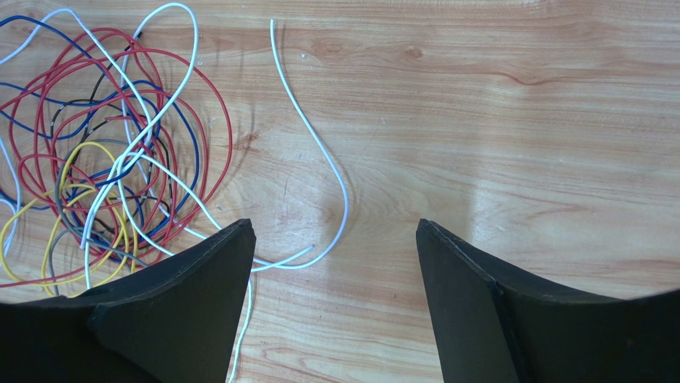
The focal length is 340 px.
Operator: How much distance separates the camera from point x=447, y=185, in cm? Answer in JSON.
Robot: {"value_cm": 19}
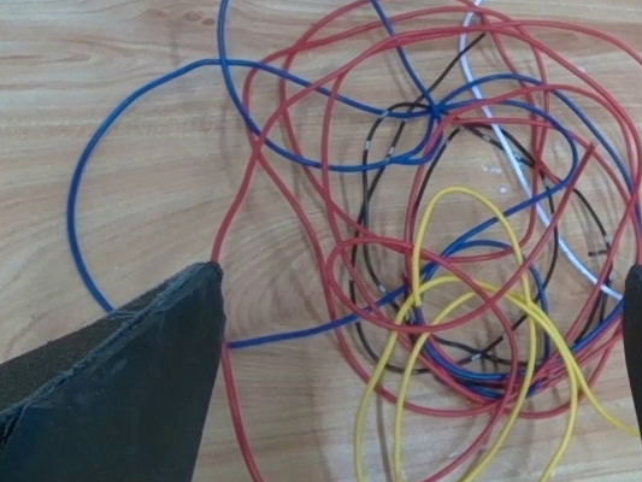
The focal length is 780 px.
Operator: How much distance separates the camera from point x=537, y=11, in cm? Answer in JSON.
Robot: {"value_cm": 30}
